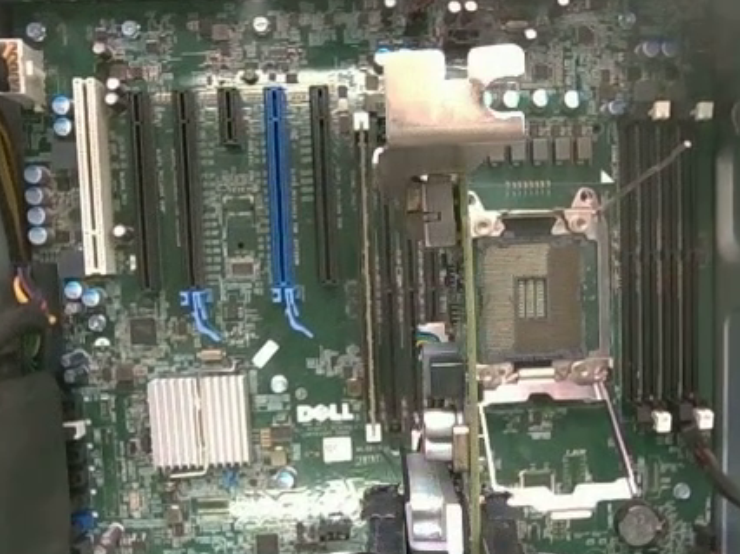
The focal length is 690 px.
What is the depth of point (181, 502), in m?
0.32
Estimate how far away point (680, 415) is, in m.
0.32
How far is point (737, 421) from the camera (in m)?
0.32
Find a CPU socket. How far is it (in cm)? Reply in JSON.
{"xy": [544, 292], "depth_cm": 32.5}
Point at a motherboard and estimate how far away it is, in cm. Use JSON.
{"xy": [257, 303], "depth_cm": 31.9}
